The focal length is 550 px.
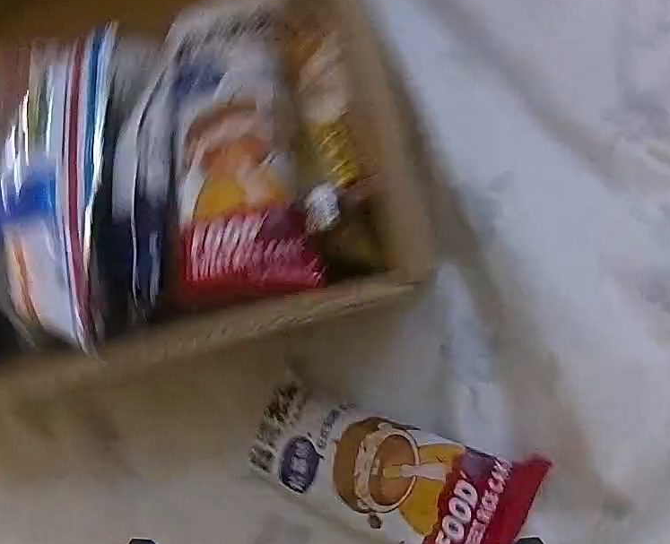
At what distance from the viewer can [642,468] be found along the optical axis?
0.133m

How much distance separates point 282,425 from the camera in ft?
0.551

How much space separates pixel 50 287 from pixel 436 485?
0.420 feet

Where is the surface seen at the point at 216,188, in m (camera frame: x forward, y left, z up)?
(0.155, 0.033, 0.025)

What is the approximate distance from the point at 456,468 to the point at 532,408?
1.13 inches

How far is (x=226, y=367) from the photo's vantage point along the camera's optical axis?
0.192 meters

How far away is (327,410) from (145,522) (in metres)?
0.087

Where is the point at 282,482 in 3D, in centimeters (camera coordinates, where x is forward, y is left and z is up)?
(16.3, 1.6, -6.5)

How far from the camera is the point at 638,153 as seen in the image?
0.171 metres

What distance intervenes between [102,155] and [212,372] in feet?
0.281

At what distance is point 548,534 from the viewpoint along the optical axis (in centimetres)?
13.9

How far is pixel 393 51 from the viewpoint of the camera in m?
0.214

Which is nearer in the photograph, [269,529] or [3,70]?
[269,529]

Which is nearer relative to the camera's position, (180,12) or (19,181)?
(19,181)

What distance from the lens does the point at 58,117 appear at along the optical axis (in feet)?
0.525

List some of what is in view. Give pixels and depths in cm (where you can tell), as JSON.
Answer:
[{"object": "box", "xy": [402, 165]}, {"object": "rice cake packet", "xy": [402, 487], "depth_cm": 14.6}]

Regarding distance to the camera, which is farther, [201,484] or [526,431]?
[201,484]

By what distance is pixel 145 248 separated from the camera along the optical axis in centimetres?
15.6
